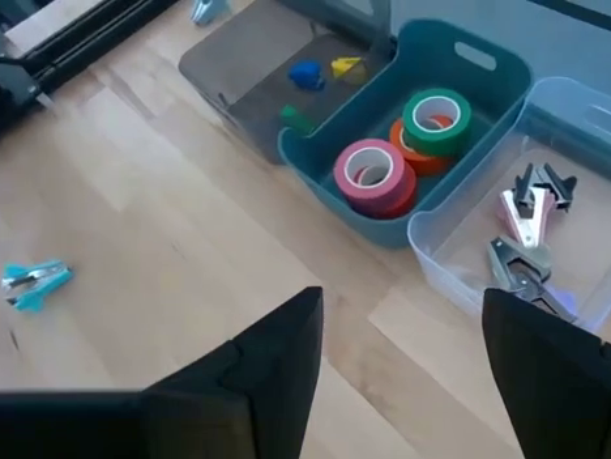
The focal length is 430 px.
<question>vertical offset, wrist-cam image, gripper line to the teal bin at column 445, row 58
Roughly is fine. Spell it out.</question>
<answer>Seventy-one millimetres up</answer>
<question>Give the depth of the teal bin relative to the camera. Roughly is fine. Spell it out.</question>
<answer>Four hundred eighteen millimetres</answer>
<question>Find the left/right offset of the teal bin relative to the tips of the gripper. Roughly is fine. Spell it out.</question>
<answer>Sixty-six millimetres right</answer>
